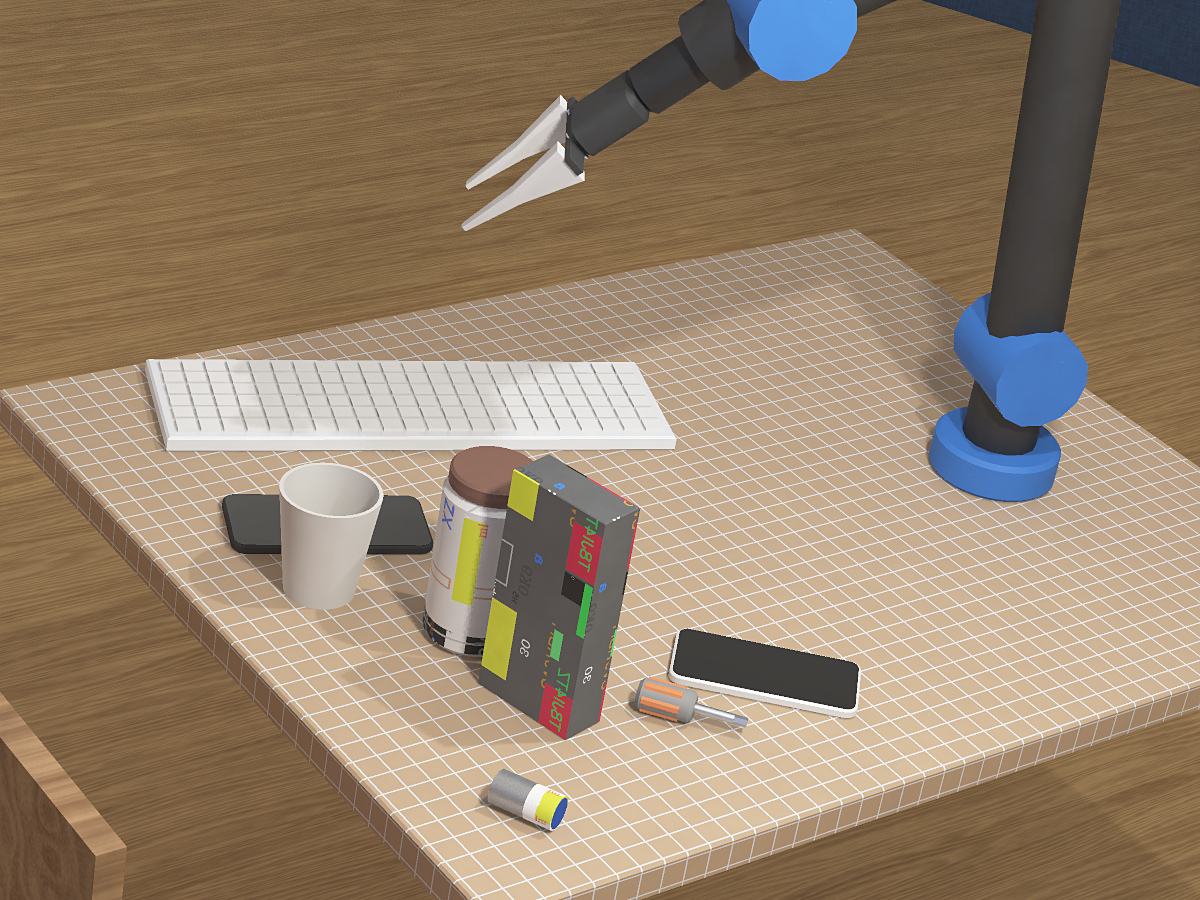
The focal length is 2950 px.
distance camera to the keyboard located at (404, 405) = 8.1 ft.
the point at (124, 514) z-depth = 7.5 ft.
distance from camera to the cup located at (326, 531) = 7.2 ft.
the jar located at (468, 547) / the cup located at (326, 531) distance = 0.4 ft.
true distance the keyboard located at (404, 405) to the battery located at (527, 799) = 1.8 ft.
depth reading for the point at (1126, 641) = 7.8 ft.
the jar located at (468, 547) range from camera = 7.1 ft.
